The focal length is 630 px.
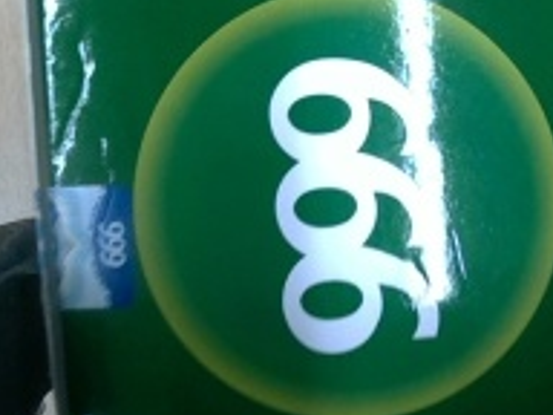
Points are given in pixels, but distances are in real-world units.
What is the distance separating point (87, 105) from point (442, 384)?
56 mm

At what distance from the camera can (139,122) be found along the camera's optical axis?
3.06 inches

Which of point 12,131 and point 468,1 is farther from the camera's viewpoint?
point 12,131

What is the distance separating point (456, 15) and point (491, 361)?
0.04 metres

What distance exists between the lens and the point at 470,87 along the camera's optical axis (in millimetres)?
78

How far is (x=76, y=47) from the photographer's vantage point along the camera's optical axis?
0.254ft

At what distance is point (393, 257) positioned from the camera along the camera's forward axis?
3.07 inches

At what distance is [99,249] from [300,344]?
2.8 cm

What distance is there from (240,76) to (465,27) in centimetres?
2.9

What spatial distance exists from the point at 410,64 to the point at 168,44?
0.098 ft

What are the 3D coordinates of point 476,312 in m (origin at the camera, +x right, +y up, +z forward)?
(0.026, -0.013, 0.078)

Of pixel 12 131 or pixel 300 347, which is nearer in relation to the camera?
pixel 300 347

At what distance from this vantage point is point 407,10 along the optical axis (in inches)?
3.04

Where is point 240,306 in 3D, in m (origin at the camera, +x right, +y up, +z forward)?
(-0.004, -0.012, 0.078)

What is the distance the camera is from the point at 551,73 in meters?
0.08

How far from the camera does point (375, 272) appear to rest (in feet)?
0.26

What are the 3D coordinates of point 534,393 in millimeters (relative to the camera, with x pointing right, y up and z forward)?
(33, -24, 79)

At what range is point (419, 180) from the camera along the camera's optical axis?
7.8 cm

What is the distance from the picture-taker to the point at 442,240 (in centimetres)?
7.8

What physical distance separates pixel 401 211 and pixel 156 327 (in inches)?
1.32
